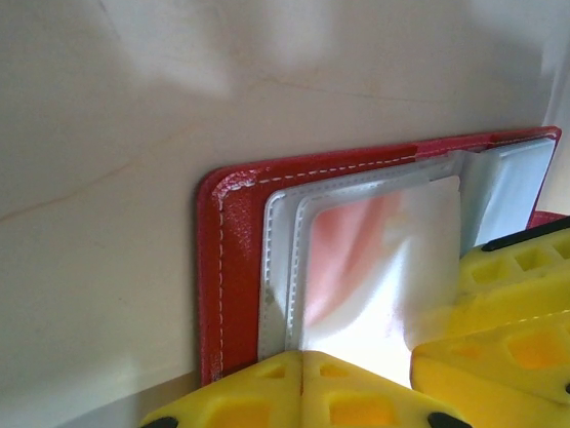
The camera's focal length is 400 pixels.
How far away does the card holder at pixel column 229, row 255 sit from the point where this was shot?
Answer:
6.9 centimetres
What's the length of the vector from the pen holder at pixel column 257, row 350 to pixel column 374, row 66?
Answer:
pen holder not found
